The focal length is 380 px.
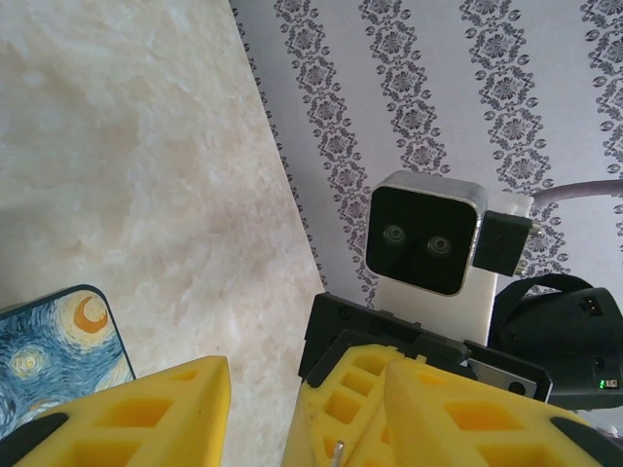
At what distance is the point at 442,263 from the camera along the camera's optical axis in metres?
0.152

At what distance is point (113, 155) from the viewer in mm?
334

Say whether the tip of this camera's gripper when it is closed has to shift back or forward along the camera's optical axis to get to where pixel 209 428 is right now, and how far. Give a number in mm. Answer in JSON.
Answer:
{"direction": "back", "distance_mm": 17}

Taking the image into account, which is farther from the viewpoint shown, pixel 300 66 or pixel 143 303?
pixel 300 66

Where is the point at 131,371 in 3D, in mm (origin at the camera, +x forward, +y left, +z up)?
(225, 102, -79)

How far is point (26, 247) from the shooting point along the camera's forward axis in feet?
0.842

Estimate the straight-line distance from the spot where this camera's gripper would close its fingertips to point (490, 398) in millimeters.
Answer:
41

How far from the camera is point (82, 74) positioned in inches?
12.70

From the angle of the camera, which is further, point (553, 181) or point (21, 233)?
point (553, 181)

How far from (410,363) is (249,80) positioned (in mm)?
572

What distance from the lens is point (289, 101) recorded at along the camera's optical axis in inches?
26.34

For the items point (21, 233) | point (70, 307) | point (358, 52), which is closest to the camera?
point (70, 307)

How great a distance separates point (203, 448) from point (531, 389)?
0.133m

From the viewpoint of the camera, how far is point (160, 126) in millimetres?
393

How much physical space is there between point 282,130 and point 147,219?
0.391m

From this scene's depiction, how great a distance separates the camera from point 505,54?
532 millimetres

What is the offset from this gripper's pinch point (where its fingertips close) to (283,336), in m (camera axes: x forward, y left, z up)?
(0.424, 0.030, -0.100)

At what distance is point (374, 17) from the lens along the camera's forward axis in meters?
0.582

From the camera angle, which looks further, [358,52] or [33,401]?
[358,52]

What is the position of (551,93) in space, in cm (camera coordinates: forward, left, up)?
(52.5, -34.2, 19.8)

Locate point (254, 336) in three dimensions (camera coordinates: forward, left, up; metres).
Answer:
(0.462, 0.061, -0.120)

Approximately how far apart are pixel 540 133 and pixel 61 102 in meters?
0.586

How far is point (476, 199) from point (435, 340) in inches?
2.26

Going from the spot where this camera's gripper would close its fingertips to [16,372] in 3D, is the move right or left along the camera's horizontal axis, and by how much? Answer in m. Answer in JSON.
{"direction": "left", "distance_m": 0.133}

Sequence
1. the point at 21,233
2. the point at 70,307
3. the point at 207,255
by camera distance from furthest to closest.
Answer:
the point at 207,255 → the point at 21,233 → the point at 70,307

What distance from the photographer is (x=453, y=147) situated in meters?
0.593

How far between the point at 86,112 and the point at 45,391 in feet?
0.765
